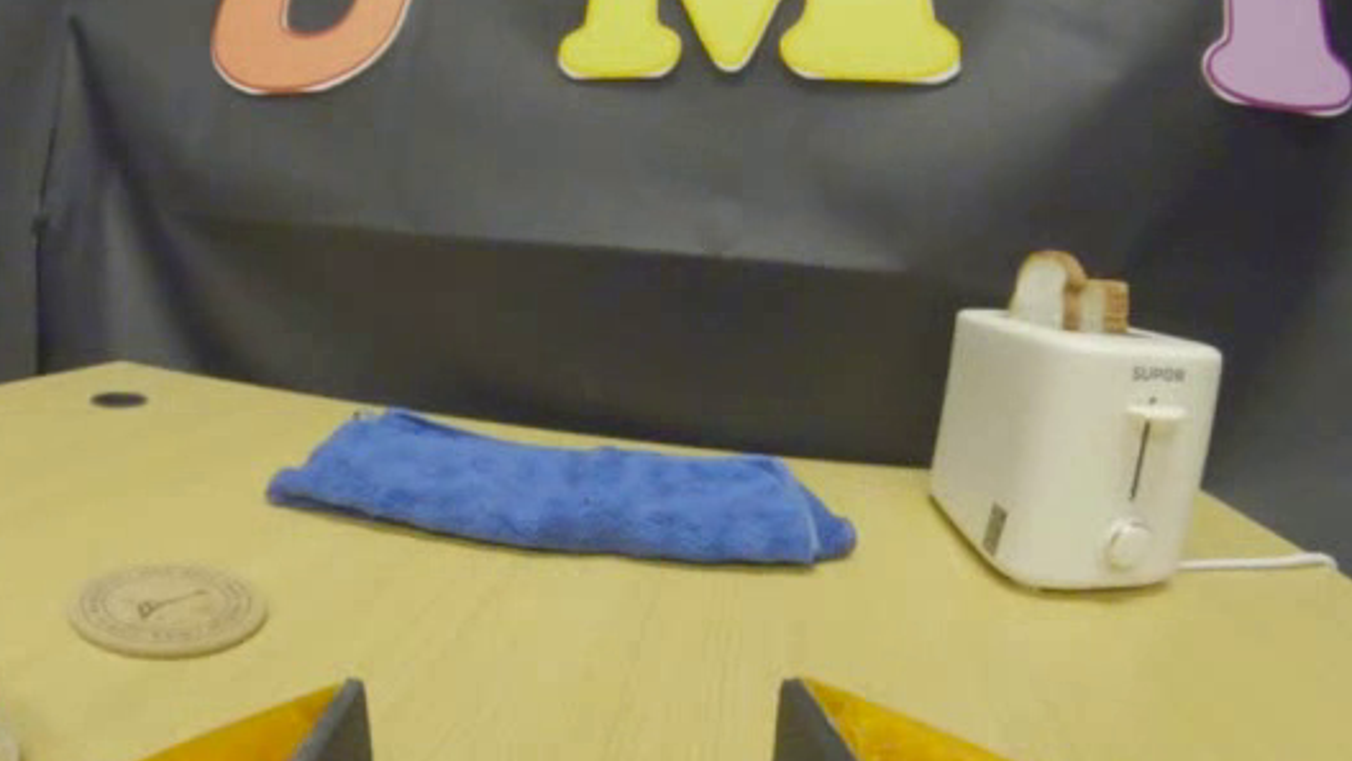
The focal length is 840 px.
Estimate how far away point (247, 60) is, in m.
0.961
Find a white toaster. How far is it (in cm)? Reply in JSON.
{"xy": [1074, 447], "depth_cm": 40.3}
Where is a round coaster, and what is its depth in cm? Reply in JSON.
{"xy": [170, 611], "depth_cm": 33.3}
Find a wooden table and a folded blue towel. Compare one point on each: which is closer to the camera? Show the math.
Wooden table: at (605, 721), depth ≈ 28.9 cm
Folded blue towel: at (559, 488), depth ≈ 51.5 cm
Depths: 28.9 < 51.5
Answer: wooden table
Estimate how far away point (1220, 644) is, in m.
0.327
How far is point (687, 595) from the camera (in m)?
0.412
